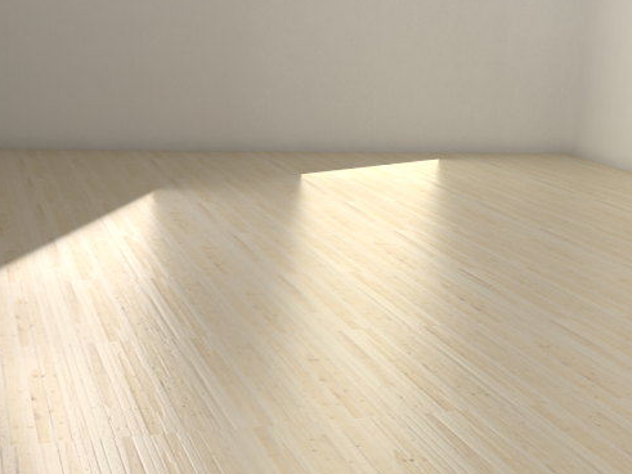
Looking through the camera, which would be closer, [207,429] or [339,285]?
[207,429]

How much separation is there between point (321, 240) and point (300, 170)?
242 centimetres

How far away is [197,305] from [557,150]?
20.1 feet

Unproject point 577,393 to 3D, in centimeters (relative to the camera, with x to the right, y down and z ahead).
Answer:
(85, 51, 367)

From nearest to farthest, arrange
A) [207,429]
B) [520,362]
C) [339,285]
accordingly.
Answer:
1. [207,429]
2. [520,362]
3. [339,285]

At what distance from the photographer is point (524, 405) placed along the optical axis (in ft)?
11.6

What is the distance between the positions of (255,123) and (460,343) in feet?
17.1

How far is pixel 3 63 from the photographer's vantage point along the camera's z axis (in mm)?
8514

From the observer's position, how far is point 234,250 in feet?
18.3

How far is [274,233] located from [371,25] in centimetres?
373

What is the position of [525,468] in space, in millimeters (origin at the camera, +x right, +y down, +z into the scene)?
(568, 626, 3045)

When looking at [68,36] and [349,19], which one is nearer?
[68,36]

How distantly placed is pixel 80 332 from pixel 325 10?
5498 millimetres

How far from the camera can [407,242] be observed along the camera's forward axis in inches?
233

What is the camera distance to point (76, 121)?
8.75 metres

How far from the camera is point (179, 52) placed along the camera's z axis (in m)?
8.86

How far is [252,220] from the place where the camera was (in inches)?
249

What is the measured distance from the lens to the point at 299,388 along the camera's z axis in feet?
11.9

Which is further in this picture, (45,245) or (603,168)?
(603,168)

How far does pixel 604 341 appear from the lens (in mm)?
4266

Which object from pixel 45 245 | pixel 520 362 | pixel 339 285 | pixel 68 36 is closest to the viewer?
pixel 520 362

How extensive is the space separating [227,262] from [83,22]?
3.93 m

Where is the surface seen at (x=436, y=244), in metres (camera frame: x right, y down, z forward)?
(0.63, 0.04, 5.92)
